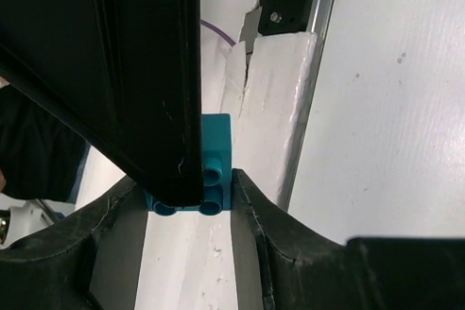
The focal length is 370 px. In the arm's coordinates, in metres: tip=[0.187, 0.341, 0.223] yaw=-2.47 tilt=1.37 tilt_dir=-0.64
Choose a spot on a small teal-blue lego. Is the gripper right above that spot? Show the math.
Small teal-blue lego: at (216, 134)
Where the gripper would land: (420, 221)
Gap right in the picture ~ 0.031 m (measured in the arm's xy plane; from this camera angle, the point appears left of the landing spot)
Gap up in the picture ~ 0.006 m
Picture right, in the arm's axes = (cos(yaw), sin(yaw)) = (cos(-2.47), sin(-2.47)) = (-0.783, -0.622)
Picture up, in the arm's axes = (-sin(yaw), cos(yaw)) = (0.622, -0.783)
Move = gap right * picture right + gap up * picture up = 0.031 * (-0.783, -0.622) + 0.006 * (0.622, -0.783) = (-0.021, -0.024) m
Target = tip + move = (0.187, 0.341) + (-0.021, -0.024) = (0.166, 0.317) m
Distance to move = sqrt((-0.021)**2 + (-0.024)**2) = 0.032 m
Lined up (within 0.02 m)? 0.032 >= 0.02, so no
